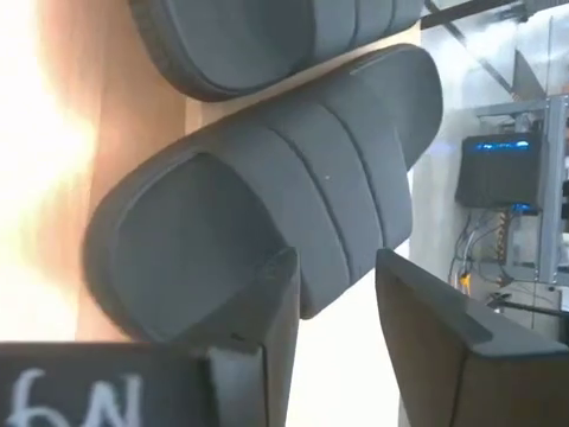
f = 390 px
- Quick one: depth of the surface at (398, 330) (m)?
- 0.09 metres.
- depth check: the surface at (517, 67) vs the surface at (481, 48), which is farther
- The surface at (517, 67).
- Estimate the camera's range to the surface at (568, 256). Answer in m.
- 2.60 metres.
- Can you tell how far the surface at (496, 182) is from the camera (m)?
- 2.50 metres.
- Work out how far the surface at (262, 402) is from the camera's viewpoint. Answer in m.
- 0.06 metres.
